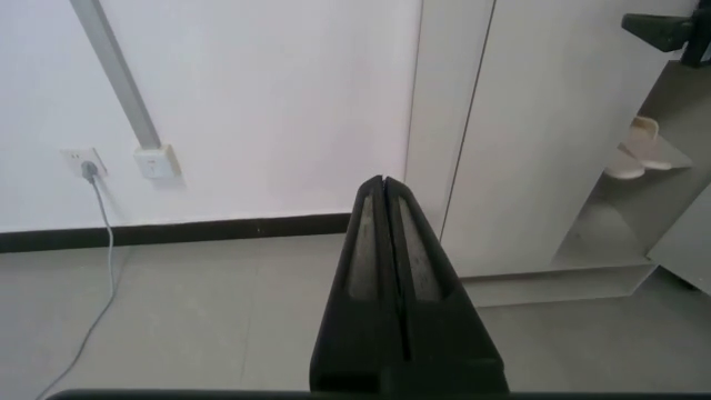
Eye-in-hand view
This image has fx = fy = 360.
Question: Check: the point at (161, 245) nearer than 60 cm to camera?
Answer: no

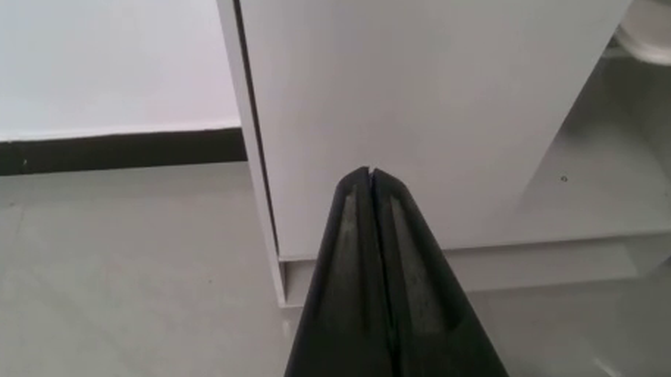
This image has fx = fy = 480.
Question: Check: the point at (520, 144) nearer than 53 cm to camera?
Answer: yes

